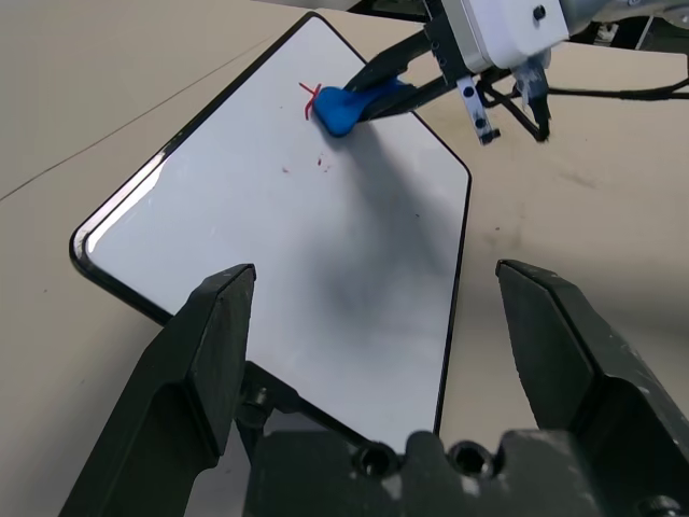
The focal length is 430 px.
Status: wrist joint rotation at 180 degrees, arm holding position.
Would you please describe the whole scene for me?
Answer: A white board with a black border lies on a pale beige surface, with a few red marks near its upper part. Another robot arm at the top is holding a blue object against the board near the marks. The dark jaws of the camera's own gripper are visible in the foreground.
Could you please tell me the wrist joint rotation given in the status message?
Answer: 180 degrees
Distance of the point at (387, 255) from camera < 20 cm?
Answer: No.
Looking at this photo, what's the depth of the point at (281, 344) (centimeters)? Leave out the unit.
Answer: 19.3
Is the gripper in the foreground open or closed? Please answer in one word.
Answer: Open
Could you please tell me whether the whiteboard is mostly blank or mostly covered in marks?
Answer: The whiteboard is mostly blank, with just a few red marks on it.
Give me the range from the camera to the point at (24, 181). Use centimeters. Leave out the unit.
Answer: 38.5
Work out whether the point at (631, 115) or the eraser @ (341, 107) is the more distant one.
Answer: point at (631, 115)
